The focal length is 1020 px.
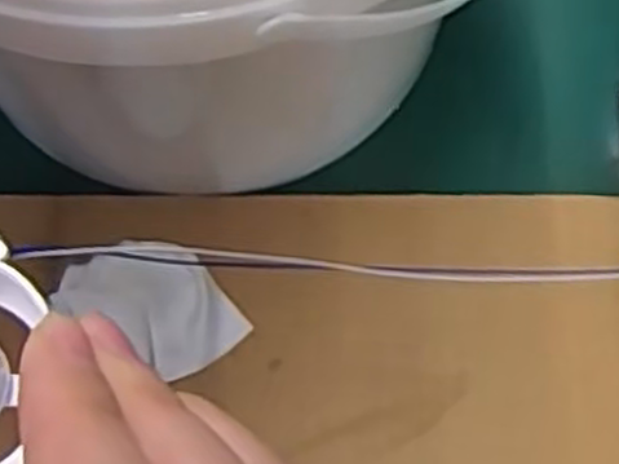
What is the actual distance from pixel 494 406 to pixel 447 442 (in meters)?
0.022

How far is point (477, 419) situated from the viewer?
0.376 meters

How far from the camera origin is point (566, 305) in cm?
38.8

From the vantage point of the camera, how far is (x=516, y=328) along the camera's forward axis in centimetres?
38.5

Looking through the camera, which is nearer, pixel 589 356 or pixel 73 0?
pixel 73 0

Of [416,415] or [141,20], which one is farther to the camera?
[416,415]

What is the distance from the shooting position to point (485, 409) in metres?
0.377

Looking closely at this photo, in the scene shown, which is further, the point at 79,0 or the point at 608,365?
the point at 608,365

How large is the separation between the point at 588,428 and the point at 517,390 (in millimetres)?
29

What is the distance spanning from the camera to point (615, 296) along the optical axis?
15.31 inches

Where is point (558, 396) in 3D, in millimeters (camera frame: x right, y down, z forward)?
(92, 61, 380)

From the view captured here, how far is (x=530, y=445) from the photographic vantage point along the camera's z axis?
0.375 meters

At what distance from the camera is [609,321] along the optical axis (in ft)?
1.271

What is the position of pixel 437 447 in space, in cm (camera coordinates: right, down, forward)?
(4.6, 7.8, 37.1)

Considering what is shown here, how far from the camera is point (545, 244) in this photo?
0.390 m

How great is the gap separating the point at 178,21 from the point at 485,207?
188mm

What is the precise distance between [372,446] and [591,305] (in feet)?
0.323

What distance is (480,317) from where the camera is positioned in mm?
387

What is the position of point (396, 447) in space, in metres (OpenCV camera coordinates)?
(0.031, 0.078, 0.371)

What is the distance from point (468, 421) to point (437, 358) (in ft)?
0.084
